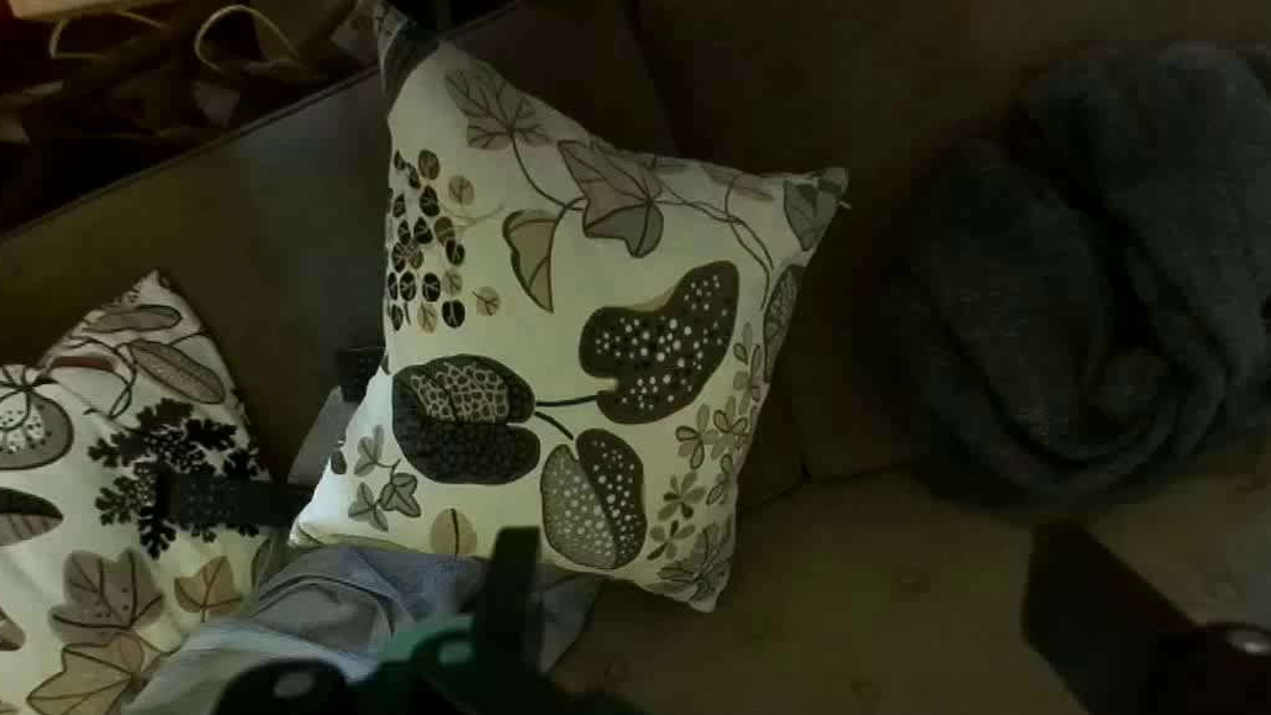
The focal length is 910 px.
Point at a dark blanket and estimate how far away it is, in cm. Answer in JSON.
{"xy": [1122, 306], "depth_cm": 76.5}
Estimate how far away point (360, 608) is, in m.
0.904
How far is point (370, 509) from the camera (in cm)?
75.2
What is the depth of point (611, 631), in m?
0.991
